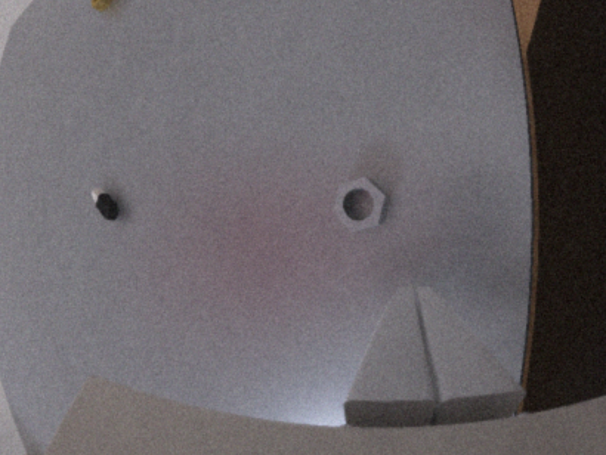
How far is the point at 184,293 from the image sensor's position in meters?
0.258

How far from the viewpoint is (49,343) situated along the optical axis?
416 millimetres

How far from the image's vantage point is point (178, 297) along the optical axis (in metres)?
0.261

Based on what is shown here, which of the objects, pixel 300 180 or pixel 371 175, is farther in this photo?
pixel 300 180

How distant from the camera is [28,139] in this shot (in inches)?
17.37

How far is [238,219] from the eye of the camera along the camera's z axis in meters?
0.229

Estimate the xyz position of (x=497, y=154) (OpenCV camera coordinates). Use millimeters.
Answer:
(99, -36, 155)

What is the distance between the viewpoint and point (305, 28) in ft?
0.668

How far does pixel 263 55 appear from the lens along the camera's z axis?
0.219 m

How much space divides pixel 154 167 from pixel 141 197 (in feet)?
0.097

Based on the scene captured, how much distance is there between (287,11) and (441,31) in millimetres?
110

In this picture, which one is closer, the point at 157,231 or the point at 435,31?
the point at 435,31

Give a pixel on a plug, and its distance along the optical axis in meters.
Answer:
(105, 204), 0.286 meters

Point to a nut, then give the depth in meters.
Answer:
(346,204), 0.186 meters

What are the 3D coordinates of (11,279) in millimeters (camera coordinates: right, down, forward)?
(-561, 120, 504)

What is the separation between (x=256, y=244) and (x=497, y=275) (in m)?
0.145

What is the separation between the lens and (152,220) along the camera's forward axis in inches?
10.71

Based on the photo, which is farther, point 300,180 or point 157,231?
point 157,231

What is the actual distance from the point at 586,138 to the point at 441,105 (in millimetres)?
443
